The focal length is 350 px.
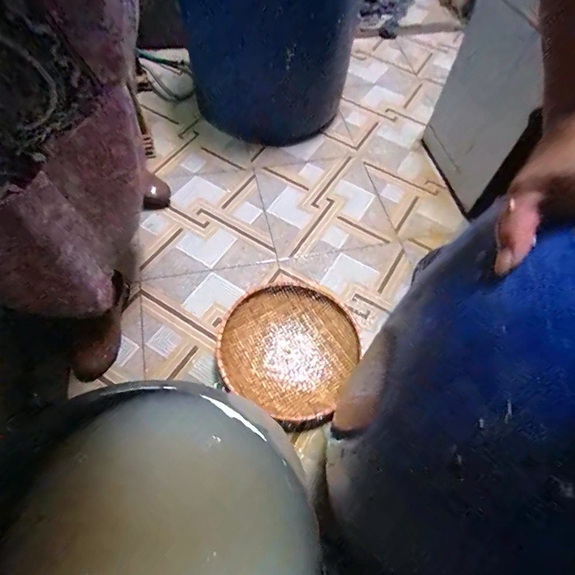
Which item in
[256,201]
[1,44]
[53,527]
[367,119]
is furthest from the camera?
[367,119]

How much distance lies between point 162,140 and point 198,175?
0.196 metres

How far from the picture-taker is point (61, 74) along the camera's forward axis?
207 mm

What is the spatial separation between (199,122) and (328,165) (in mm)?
487

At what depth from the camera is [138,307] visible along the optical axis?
3.085 ft

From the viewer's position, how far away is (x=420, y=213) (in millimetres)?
1201

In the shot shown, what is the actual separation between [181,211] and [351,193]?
584 mm

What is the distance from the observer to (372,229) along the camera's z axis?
1.155 metres

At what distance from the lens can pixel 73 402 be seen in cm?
80.4

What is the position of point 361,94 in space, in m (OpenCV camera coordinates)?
(0.299, -0.773, 1.443)

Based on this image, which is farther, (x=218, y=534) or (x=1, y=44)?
(x=218, y=534)

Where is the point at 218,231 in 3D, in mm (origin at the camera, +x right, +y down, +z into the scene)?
(-215, -175, 1102)

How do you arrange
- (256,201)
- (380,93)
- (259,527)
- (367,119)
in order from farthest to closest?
(380,93), (367,119), (256,201), (259,527)

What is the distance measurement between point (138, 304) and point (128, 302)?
0.091ft

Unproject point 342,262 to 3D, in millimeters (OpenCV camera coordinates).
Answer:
(169, -76, 1074)

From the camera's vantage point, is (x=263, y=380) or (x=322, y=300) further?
(x=322, y=300)

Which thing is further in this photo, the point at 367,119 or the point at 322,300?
the point at 367,119

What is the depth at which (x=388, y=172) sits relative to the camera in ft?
4.243

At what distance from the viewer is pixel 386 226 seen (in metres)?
1.189

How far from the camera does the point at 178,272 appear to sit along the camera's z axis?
1.023 m

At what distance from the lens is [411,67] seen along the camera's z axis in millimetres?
1584

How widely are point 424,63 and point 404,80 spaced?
12.0 cm

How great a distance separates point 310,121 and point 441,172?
51.8cm
